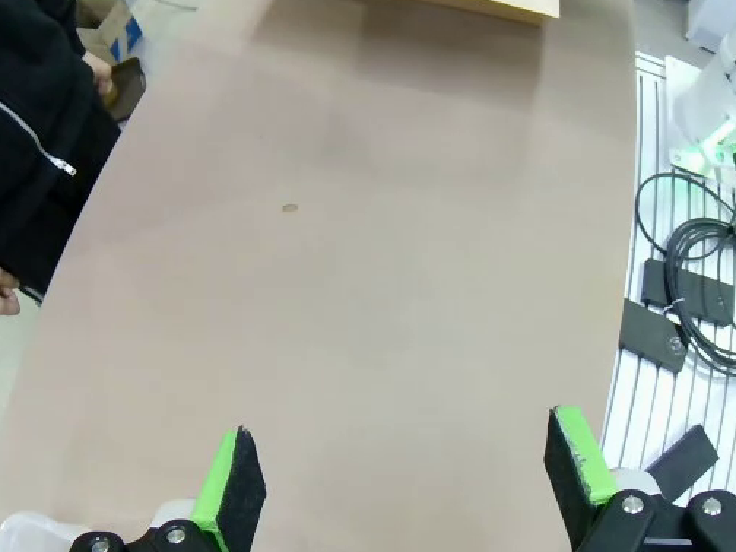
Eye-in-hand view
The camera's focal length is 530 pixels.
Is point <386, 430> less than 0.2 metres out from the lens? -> no
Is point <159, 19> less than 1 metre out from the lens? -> no
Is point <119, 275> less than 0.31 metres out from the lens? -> no
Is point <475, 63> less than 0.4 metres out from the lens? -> no
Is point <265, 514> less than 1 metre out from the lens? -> yes
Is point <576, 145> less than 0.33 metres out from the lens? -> no
